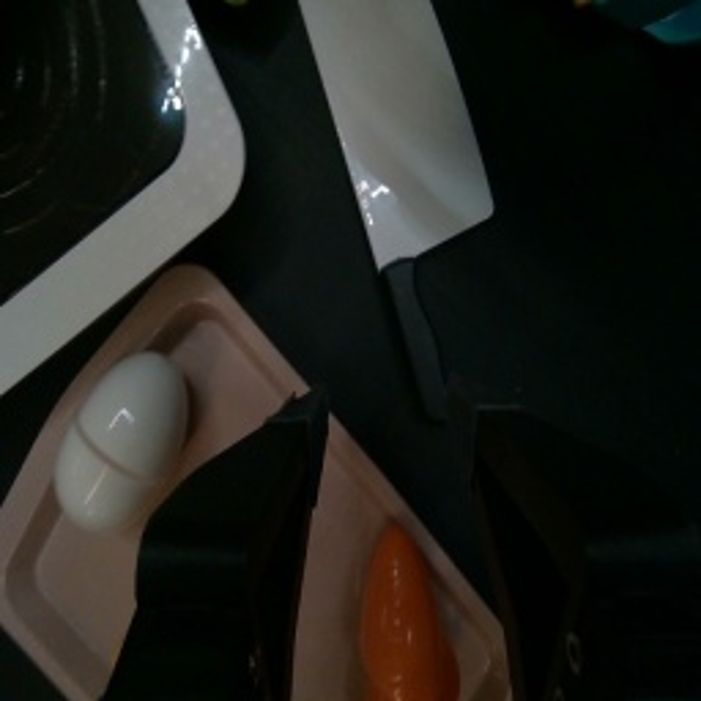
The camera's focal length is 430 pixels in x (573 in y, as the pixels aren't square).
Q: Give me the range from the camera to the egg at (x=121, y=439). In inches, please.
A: I'd estimate 5.1 in.
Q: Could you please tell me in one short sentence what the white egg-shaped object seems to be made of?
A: It seems to be made of smooth, glossy plastic.
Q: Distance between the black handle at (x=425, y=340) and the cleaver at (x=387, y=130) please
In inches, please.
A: Estimated: 2.5 in.
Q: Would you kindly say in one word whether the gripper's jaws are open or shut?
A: Open
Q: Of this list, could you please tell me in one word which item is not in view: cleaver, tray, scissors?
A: Scissors
